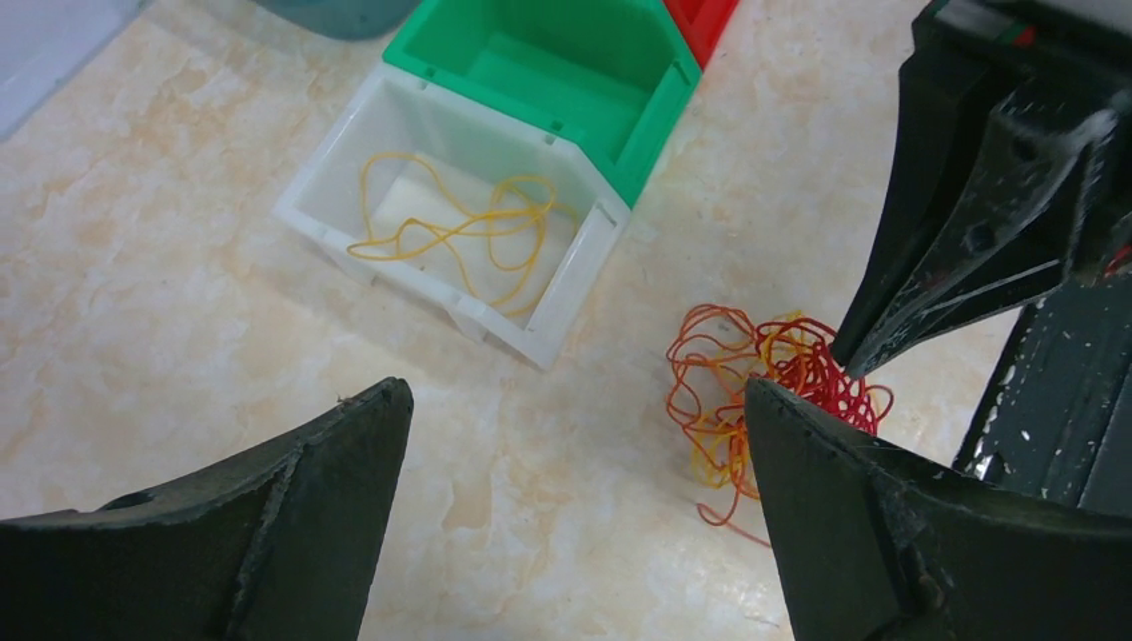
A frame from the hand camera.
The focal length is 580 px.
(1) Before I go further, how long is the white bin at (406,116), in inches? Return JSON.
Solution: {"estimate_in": 7}
